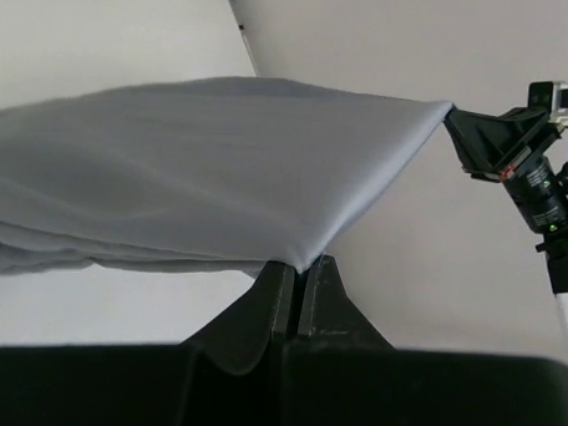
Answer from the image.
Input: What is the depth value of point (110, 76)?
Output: 59.3 cm
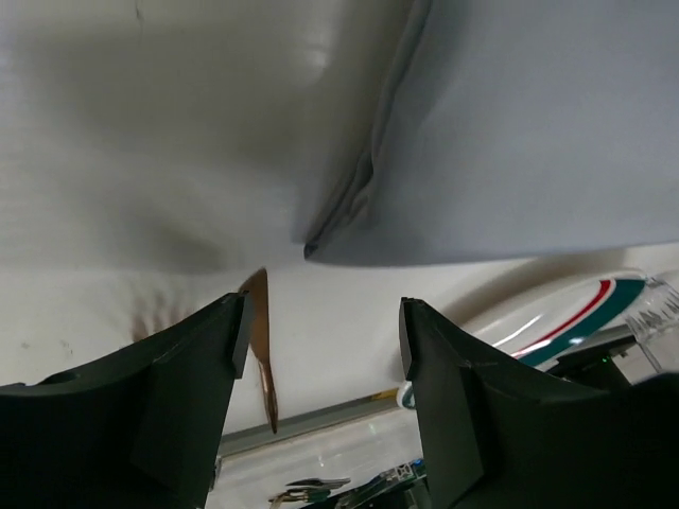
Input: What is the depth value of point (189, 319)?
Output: 11.6 cm
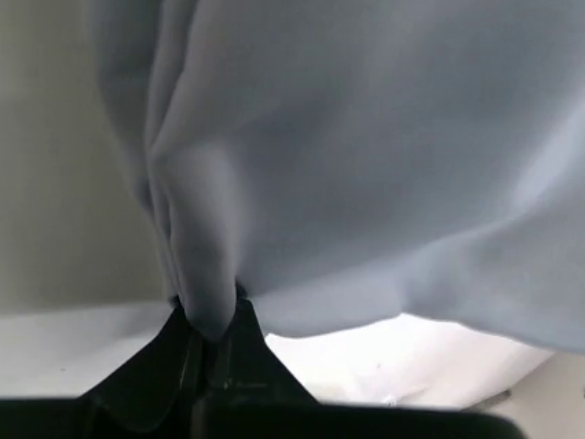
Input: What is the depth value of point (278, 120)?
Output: 11.0 cm
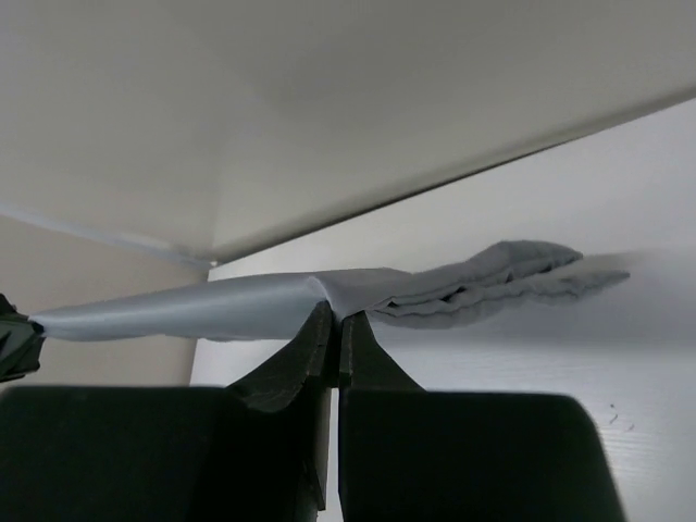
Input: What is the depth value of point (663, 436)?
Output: 34.9 cm
